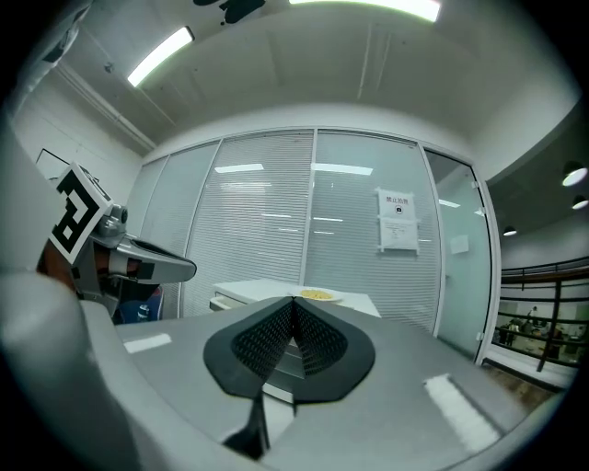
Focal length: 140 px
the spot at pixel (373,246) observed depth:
86 centimeters
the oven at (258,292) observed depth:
33 centimeters
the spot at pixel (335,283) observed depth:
85 centimeters
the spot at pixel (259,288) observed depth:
38 centimeters
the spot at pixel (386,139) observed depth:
103 centimeters
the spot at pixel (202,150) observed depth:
135 centimeters
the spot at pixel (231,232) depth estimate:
103 centimeters
